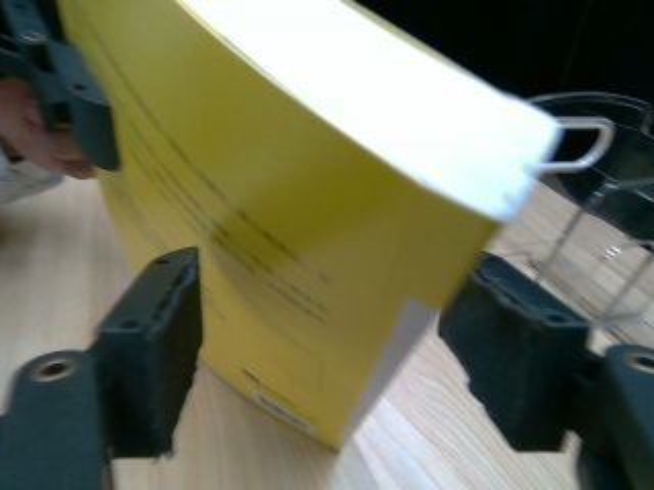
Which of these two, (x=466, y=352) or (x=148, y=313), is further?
(x=466, y=352)

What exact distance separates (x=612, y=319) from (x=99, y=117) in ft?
1.273

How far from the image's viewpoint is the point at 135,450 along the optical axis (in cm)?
6.8

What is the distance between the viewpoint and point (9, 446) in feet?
0.155

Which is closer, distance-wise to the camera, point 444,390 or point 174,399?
point 174,399

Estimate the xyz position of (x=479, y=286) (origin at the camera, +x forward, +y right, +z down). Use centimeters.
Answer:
(8.4, 2.8, 0.8)

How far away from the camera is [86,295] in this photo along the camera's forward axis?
0.925ft

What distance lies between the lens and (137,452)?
6.9cm

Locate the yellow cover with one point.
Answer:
(262, 227)

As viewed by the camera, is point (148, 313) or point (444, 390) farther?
point (444, 390)

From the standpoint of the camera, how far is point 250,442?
8.80 inches

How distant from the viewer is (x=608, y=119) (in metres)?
0.337

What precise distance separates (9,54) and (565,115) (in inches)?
12.69

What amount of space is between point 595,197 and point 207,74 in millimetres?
244

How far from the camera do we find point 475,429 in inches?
10.14

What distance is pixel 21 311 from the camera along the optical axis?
0.260m

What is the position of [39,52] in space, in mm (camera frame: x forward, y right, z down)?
(133, -92, -62)

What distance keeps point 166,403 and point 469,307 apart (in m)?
0.058
